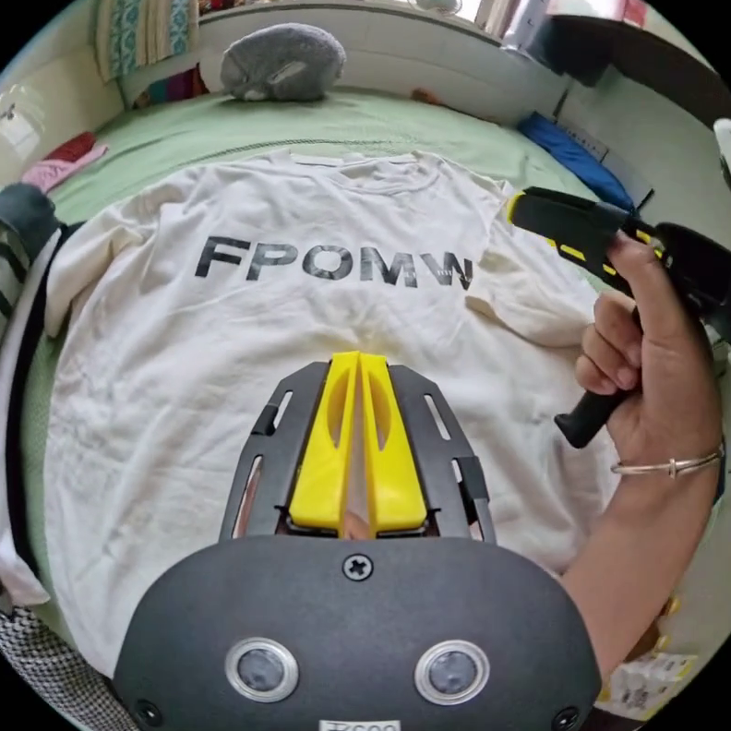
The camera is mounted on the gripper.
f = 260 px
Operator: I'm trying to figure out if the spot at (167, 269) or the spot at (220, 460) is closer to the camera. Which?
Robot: the spot at (220, 460)
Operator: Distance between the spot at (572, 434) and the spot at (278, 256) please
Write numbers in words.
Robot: eleven inches
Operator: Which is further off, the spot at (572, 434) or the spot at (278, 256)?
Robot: the spot at (278, 256)
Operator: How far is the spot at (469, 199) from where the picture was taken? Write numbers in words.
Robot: eleven inches
